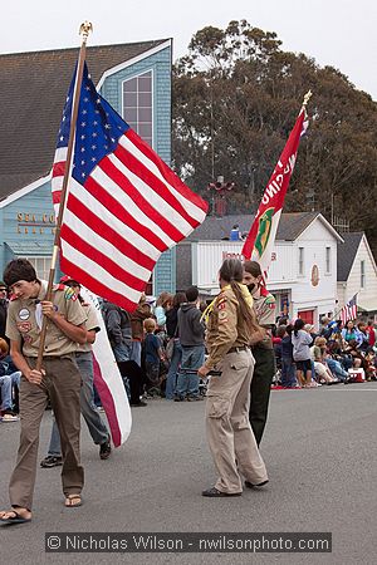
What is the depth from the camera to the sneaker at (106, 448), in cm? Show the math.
Edge pixels: (109, 436), (101, 460)
Actual span parallel to the image plane ~ 23.1 cm
Span in pixels = sqrt((109 - 101)**2 + (460 - 436)**2) = 25 px
Focal length ~ 1010 px
Depth = focal length * actual span / span in pixels = 1010 * 23.1 / 25 = 933.2 cm
